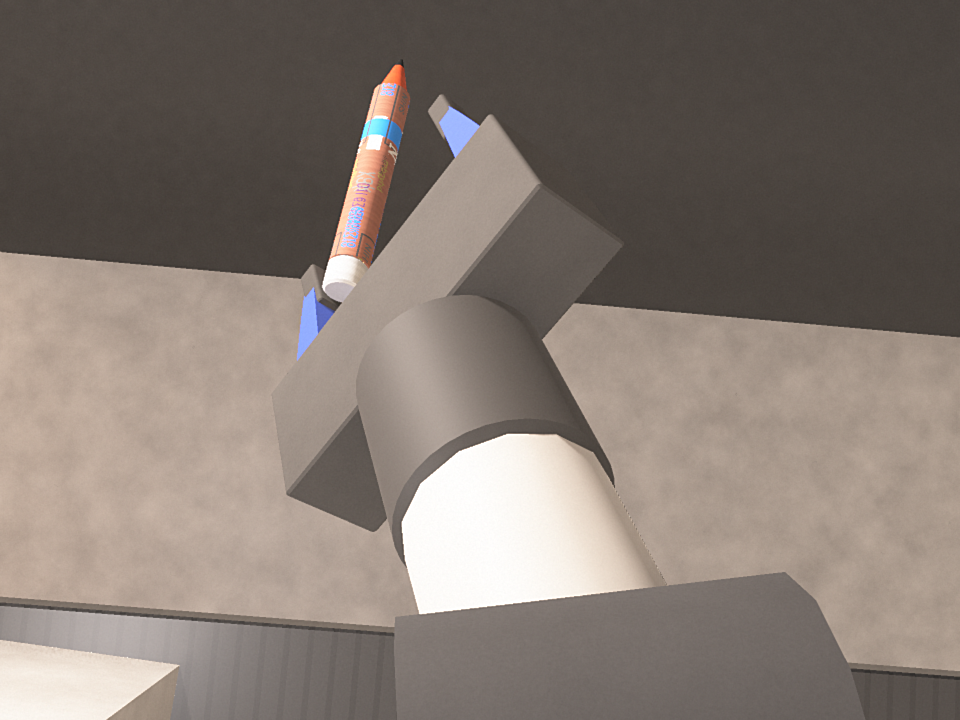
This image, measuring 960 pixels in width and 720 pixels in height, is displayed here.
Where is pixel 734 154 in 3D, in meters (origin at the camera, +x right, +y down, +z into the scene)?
(0.188, -0.152, 0.785)

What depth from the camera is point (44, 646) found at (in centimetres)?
68.3

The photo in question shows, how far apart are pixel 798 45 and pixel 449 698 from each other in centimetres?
51.6

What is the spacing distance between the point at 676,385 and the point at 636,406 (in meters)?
0.063

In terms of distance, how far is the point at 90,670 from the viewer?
2.082 ft

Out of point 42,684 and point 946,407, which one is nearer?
point 42,684

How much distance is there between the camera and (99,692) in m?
0.585

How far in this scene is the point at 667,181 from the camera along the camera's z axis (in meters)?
0.866

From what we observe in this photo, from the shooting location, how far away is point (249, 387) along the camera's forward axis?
1.435 meters

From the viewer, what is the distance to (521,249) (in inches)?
10.94

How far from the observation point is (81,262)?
1444mm

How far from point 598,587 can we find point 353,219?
0.731 feet

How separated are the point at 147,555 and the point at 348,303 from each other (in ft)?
3.876

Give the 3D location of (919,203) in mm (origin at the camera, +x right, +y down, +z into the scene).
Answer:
(359, -128, 869)

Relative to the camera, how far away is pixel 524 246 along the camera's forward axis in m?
0.278

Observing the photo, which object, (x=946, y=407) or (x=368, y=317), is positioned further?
(x=946, y=407)

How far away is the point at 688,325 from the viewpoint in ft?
4.828

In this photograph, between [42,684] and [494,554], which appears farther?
[42,684]

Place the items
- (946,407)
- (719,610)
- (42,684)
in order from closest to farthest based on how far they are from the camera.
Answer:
(719,610) < (42,684) < (946,407)

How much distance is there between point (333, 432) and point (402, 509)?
0.216ft

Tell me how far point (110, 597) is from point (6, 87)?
2.692 ft

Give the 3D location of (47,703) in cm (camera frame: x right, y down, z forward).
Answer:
(-22.2, 17.7, 54.6)

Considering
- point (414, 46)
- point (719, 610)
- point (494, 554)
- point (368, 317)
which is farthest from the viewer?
point (414, 46)
